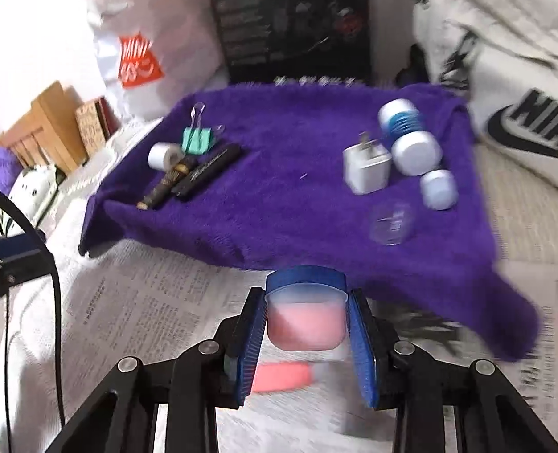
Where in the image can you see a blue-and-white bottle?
[406, 132]

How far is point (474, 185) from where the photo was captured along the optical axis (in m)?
0.149

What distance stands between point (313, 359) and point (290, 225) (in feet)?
0.315

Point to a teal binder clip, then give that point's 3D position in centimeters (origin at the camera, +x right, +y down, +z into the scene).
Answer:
[197,139], at (-9.0, -9.4, 28.1)

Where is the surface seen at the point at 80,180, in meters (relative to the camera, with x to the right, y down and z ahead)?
(-0.316, -0.071, 0.345)

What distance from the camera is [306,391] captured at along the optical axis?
0.130m

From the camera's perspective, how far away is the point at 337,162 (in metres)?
0.232

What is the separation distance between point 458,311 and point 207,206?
203mm

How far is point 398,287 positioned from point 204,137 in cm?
24.1

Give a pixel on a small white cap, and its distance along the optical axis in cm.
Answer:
(438, 189), 17.0 cm

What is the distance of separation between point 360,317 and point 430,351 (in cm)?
7.3

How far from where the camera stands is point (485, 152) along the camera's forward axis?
0.217m

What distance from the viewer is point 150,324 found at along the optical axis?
0.175 meters

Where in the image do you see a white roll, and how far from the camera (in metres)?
(163,156), 0.256 metres

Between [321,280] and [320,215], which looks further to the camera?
[320,215]

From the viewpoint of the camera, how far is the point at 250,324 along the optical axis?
92mm

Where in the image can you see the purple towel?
(283, 173)

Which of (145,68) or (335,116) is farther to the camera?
(145,68)

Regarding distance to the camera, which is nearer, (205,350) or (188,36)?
(205,350)

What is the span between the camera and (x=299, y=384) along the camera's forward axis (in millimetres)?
126

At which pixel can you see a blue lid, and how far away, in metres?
[306,275], 0.114 metres

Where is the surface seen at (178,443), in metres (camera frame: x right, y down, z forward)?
(-0.023, 0.046, 0.043)

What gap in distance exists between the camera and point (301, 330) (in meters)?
0.108
